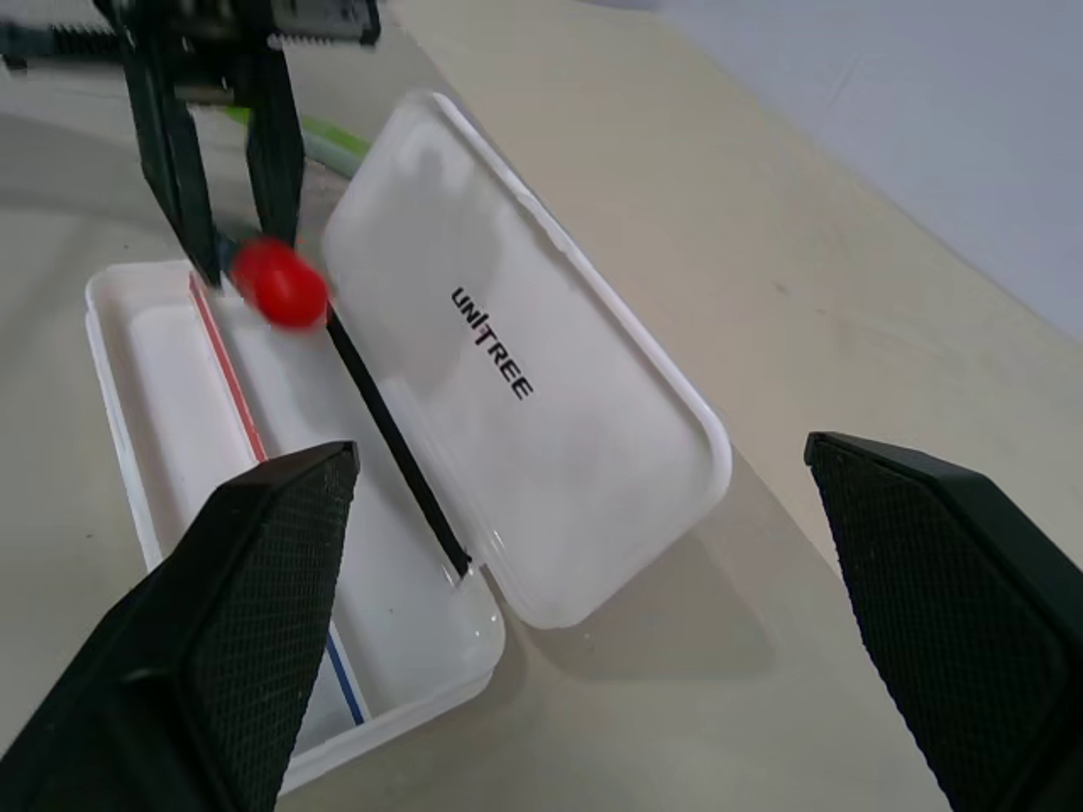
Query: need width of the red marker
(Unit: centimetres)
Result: 2.1
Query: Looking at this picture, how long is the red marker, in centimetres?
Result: 3.4
